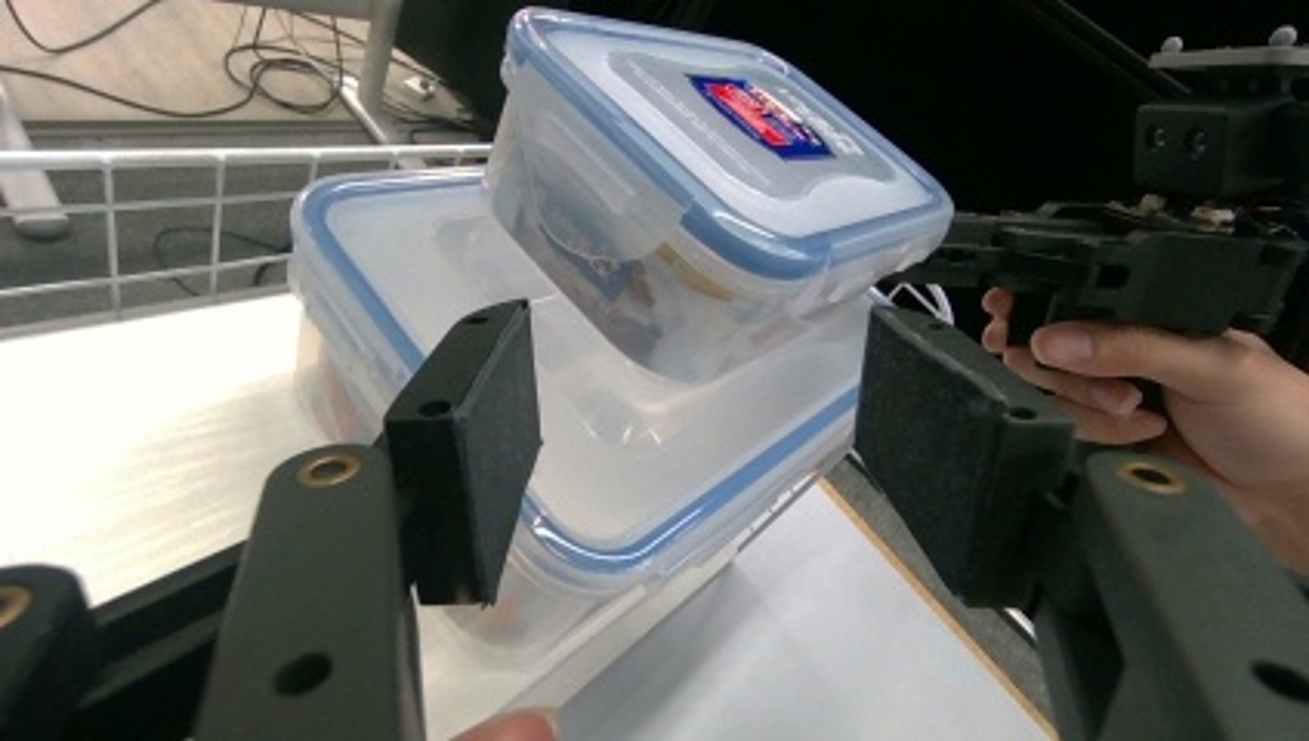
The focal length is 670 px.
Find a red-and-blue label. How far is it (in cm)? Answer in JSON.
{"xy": [748, 106], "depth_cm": 17.2}
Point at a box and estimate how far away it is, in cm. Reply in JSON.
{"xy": [705, 199], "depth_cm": 13.0}
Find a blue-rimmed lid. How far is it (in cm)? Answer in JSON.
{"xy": [801, 196], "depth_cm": 15.0}
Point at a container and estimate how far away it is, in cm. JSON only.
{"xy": [674, 458], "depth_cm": 15.8}
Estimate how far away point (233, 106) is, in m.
1.60
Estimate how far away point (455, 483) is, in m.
0.08
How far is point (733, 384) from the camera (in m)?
0.19
